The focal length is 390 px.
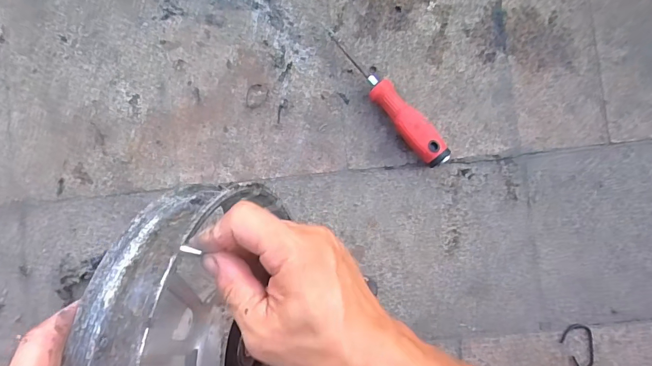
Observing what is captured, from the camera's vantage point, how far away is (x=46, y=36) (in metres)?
0.47

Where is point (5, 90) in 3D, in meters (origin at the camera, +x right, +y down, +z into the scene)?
(-0.386, -0.112, 0.473)

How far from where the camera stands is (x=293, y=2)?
0.47 metres

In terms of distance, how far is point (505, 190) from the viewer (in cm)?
45.0

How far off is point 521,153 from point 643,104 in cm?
14.5

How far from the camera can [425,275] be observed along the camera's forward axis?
45.2 cm

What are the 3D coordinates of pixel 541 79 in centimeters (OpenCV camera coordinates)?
(24.6, -11.9, 44.8)

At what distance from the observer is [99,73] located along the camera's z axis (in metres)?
0.47

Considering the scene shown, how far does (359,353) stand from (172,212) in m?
0.16

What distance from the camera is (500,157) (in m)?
0.45

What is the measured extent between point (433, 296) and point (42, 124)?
507 mm

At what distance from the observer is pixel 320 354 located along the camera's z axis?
202 millimetres

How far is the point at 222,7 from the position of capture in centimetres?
46.8

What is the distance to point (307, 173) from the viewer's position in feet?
1.51

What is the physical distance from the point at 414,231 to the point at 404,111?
0.451ft

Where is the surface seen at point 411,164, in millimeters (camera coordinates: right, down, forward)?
(99, -21, 456)

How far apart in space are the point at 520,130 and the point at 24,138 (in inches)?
23.09

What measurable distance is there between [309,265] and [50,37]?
47.4cm
